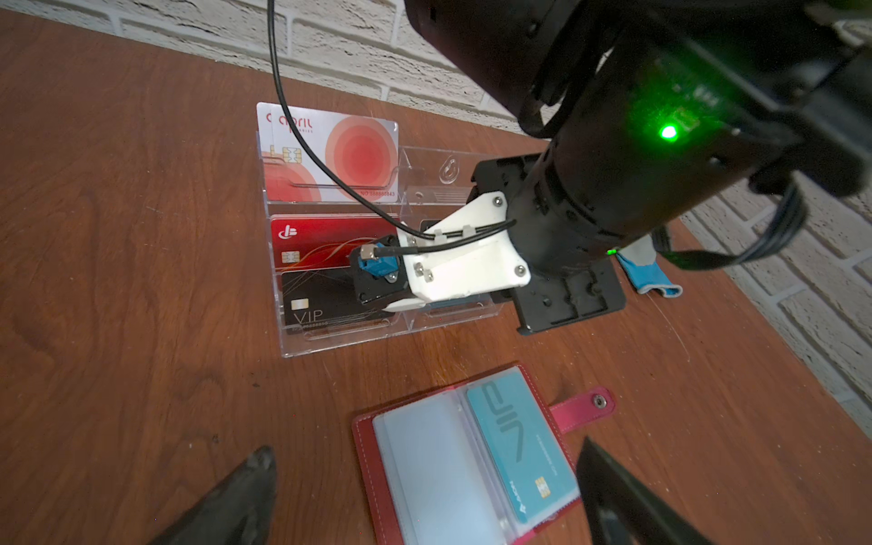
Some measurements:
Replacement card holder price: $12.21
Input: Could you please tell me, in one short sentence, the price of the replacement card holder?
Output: The replacement card holder costs $12.21.
Input: If the gripper moves 20 cm in the direction it points, is it still short of the black VIP card at <316, 307>, or not?
Output: No
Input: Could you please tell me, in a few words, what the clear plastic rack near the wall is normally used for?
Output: Holding and displaying cards
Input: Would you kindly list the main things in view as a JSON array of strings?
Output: ["robot arm", "clear card rack", "cards", "open card wallet", "wooden table", "brick wall"]
Input: Does the ray from the fingers go within 3.4 cm of the black VIP card at <316, 307>?
Output: No
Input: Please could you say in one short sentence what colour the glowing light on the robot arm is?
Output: The glowing light is green.
Input: The red card at <321, 241> — how much sideways and how much up or down to line up? Report lengths in cm.
Output: 7.1 cm left, then 1.9 cm up
Input: Could you tell me how far to the left or right the card stand at <329, 340> is from the fingers? Report lengths in cm.
Output: 7.3 cm left
